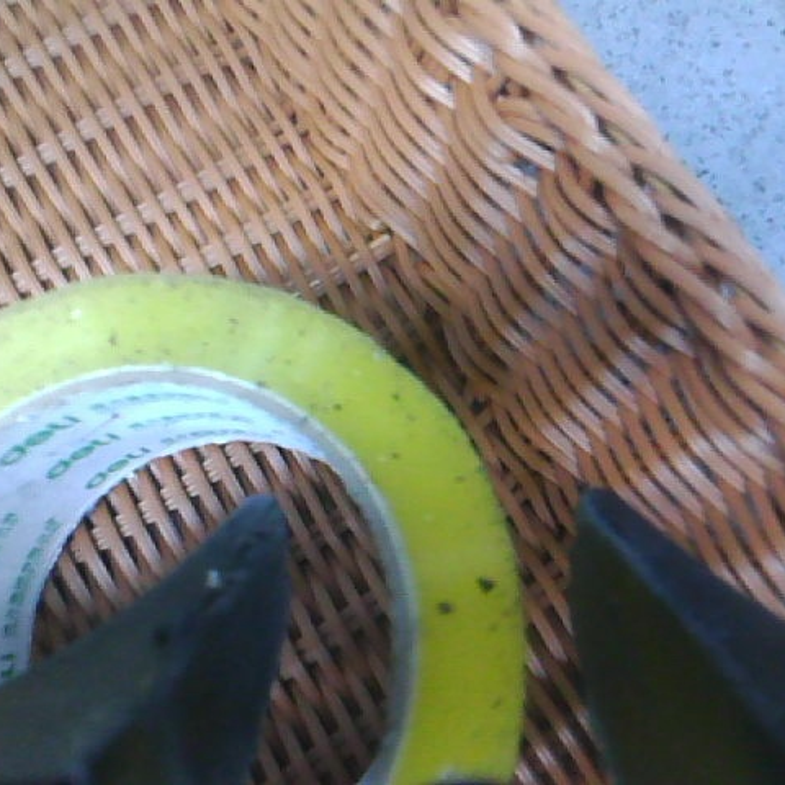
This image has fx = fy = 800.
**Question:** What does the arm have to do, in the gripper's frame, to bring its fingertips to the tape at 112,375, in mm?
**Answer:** 45 millimeters to the left, 28 millimeters up, 13 millimeters forward

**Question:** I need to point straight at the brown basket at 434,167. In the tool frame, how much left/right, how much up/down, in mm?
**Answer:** 4 millimeters to the right, 51 millimeters up

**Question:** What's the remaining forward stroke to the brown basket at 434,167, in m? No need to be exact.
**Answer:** 0.07 meters

